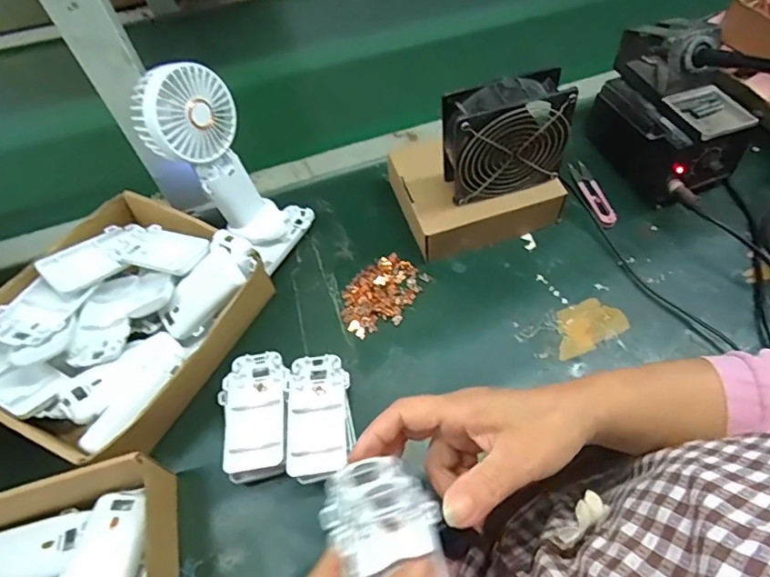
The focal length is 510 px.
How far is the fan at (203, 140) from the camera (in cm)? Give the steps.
Endpoints: (145, 73), (303, 237)
Actual span ≈ 22.6 cm
Span in the image = √((303 − 145)² + (237 − 73)²) = 228 px
Distance from the camera = focal length × actual span / span in the image = 510 × 22.6 / 228 = 50.6 cm
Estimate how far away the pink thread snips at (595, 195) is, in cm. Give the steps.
Endpoints: (570, 162), (611, 227)
Actual span ≈ 9.2 cm
Span in the image = √((611 − 570)² + (227 − 162)²) = 77 px
Distance from the camera = focal length × actual span / span in the image = 510 × 9.2 / 77 = 60.9 cm
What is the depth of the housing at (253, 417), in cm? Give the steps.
Endpoints: (255, 354), (249, 483)
Actual span ≈ 10.8 cm
Span in the image = √((255 − 249)² + (483 − 354)²) = 129 px
Distance from the camera = focal length × actual span / span in the image = 510 × 10.8 / 129 = 42.7 cm
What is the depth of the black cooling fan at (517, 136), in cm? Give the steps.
Endpoints: (441, 103), (576, 103)
Actual span ≈ 13.3 cm
Span in the image = 576 − 441 = 135 px
Distance from the camera = focal length × actual span / span in the image = 510 × 13.3 / 135 = 50.2 cm
